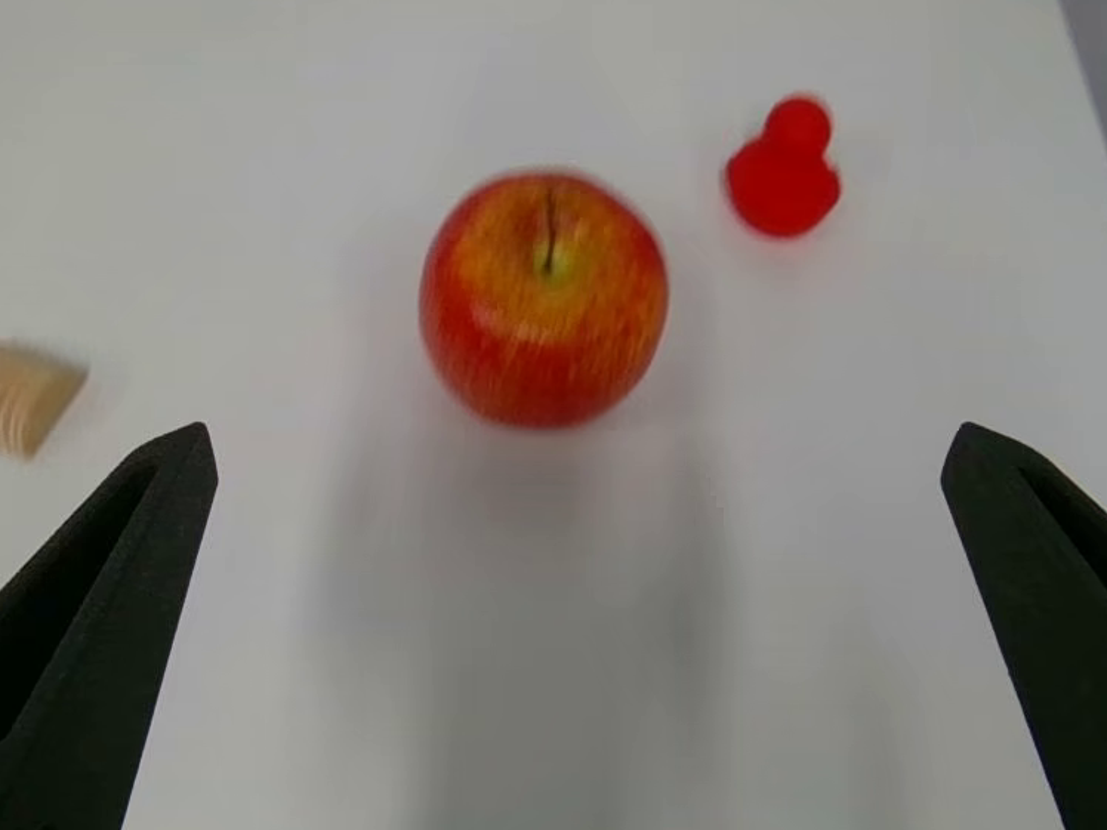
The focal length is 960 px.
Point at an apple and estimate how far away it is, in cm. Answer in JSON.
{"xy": [543, 298], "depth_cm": 28.3}
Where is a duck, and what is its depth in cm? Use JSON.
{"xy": [782, 179], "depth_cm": 37.0}
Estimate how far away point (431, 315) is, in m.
0.300
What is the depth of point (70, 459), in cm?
31.6
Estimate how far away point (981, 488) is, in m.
0.116
